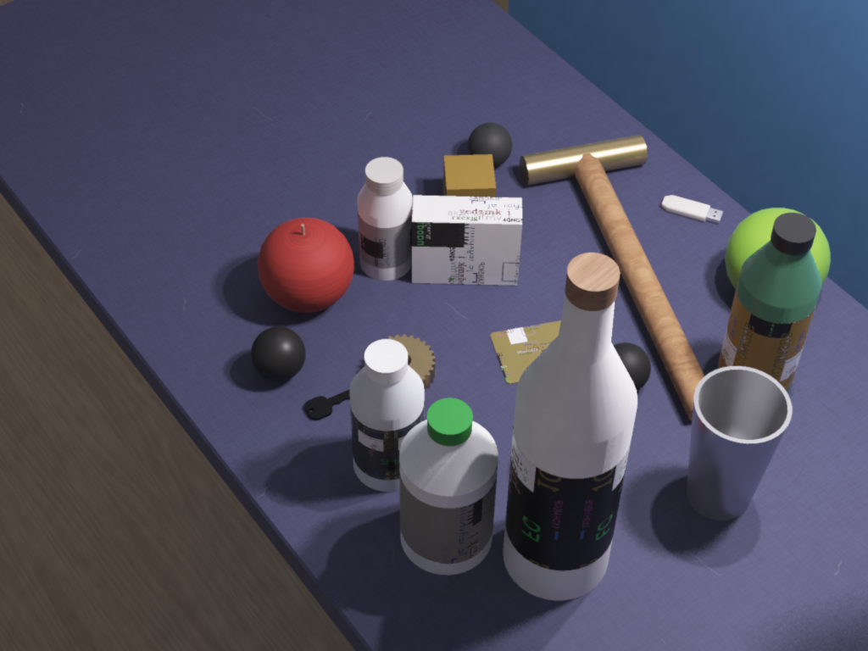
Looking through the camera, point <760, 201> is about 1.7 m away.
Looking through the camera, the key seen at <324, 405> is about 1.2 m away.
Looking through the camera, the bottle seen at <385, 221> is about 1.2 m away.
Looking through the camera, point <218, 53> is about 1.4 m away.
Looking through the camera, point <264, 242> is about 1.2 m away.
